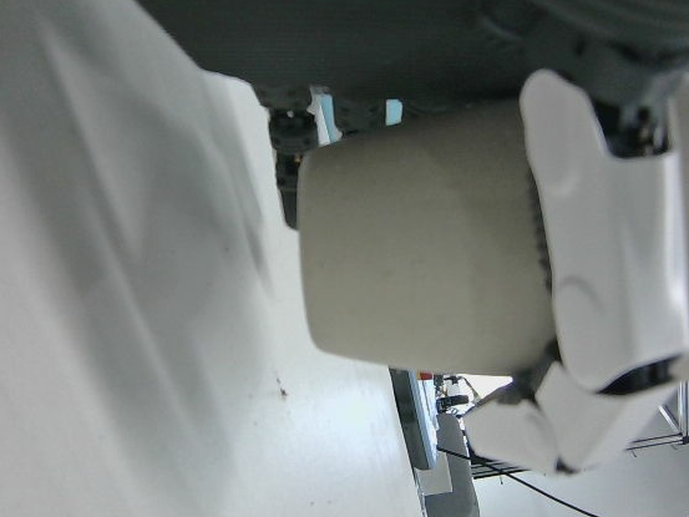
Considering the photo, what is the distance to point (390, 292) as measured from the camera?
106 millimetres

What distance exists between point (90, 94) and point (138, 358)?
0.204ft

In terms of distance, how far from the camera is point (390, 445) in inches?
20.04

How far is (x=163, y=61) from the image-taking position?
0.181 m

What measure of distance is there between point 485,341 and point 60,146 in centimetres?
9.3

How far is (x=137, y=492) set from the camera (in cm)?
12.3

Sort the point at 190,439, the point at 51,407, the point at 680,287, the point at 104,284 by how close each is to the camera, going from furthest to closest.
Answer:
the point at 190,439 > the point at 104,284 > the point at 51,407 > the point at 680,287

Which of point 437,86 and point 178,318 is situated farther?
point 178,318

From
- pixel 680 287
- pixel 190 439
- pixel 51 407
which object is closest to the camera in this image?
pixel 680 287

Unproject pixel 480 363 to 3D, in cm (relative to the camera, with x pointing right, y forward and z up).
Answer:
(2.5, 10.8, -2.0)

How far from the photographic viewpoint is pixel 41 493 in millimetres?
97

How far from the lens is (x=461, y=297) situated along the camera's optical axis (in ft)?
0.333

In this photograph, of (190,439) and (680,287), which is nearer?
(680,287)

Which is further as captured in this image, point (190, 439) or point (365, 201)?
point (190, 439)

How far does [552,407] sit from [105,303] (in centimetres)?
9.2

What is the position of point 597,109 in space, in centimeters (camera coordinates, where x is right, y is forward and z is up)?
(3.3, 7.3, 1.9)

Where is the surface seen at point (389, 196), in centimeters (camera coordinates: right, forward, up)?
(0.8, 10.6, 1.2)

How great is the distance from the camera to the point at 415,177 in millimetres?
105

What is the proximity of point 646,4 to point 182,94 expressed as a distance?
16.0 cm

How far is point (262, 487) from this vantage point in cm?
19.2

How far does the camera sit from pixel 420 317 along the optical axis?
4.16 inches

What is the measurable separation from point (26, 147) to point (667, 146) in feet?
0.355

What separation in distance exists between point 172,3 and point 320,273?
2.12 inches
